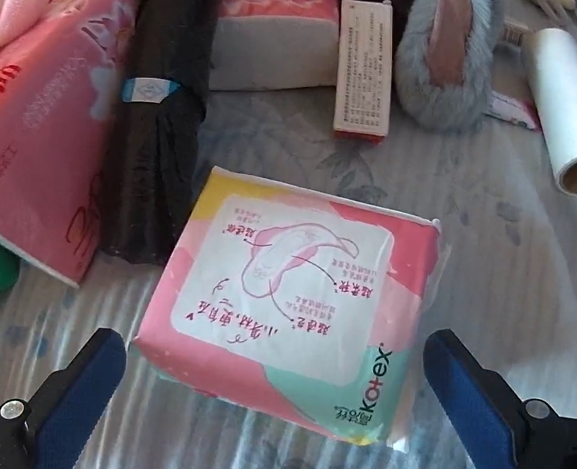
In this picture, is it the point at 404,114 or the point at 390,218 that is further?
the point at 404,114

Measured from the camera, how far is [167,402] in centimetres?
12.7

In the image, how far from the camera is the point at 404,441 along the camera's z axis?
11.4cm

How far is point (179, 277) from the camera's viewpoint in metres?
0.102

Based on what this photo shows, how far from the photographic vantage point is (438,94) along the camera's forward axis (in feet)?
0.480

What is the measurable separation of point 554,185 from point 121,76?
21.7 cm

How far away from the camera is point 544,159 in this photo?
0.158 m

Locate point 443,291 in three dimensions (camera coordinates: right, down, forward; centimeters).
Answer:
(6.4, 2.3, 13.8)

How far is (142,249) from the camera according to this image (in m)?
0.129

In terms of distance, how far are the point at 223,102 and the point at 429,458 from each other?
0.648 feet

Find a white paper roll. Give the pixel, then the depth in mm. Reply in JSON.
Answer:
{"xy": [576, 108], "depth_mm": 131}

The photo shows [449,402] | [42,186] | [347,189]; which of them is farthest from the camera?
[347,189]

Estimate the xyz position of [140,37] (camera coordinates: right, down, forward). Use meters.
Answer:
(-0.059, -0.078, 0.120)

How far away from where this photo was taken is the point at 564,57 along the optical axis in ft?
0.460

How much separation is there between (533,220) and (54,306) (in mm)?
233

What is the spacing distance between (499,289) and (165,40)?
0.560 ft

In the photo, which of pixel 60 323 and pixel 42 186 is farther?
pixel 60 323

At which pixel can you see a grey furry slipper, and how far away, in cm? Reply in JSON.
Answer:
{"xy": [447, 43], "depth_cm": 13.6}

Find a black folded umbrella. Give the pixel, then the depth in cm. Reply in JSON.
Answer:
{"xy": [165, 96], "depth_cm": 12.5}

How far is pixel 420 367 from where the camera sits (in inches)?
4.97
